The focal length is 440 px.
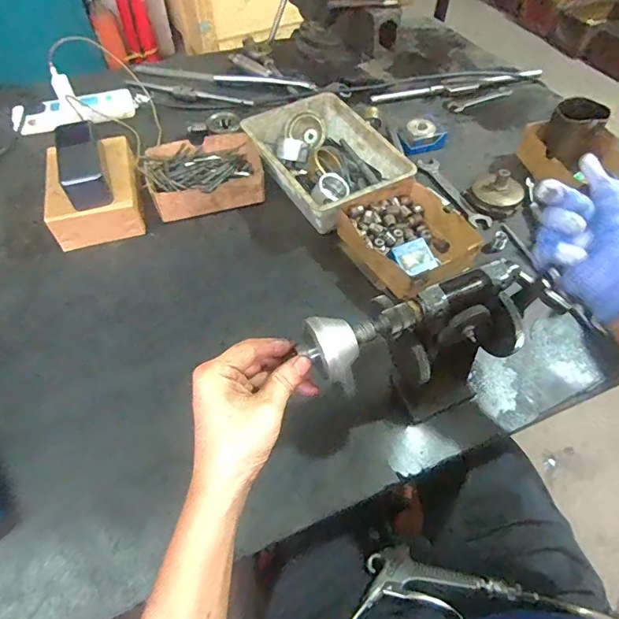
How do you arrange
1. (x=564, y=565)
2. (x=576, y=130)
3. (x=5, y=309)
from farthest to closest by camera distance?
1. (x=576, y=130)
2. (x=5, y=309)
3. (x=564, y=565)

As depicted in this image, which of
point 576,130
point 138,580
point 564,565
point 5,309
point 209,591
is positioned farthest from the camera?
point 576,130

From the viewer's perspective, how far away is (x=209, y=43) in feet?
6.596

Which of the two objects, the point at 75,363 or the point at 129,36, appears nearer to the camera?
the point at 75,363

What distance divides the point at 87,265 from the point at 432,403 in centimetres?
49.6

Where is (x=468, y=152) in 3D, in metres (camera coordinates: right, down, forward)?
(0.283, -0.281, 0.785)

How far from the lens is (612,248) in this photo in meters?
0.375

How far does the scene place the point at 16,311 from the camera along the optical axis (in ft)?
1.809

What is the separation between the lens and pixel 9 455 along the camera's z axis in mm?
431

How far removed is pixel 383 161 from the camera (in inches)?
26.79

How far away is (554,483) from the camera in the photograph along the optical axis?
3.324 feet

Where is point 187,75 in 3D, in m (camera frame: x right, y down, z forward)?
(-0.255, -0.486, 0.914)

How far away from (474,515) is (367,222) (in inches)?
15.97

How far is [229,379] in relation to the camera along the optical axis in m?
0.308

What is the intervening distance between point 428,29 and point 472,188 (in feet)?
2.027

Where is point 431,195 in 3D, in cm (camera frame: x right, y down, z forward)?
(17.6, -16.3, 63.1)

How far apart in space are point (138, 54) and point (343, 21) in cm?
146.3

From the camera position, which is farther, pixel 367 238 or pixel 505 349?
pixel 367 238

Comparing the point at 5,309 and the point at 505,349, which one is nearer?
the point at 505,349

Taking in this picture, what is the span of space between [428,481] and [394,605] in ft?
0.516

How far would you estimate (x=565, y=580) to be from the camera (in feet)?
1.593

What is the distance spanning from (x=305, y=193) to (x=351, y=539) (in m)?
0.460

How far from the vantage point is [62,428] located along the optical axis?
463mm
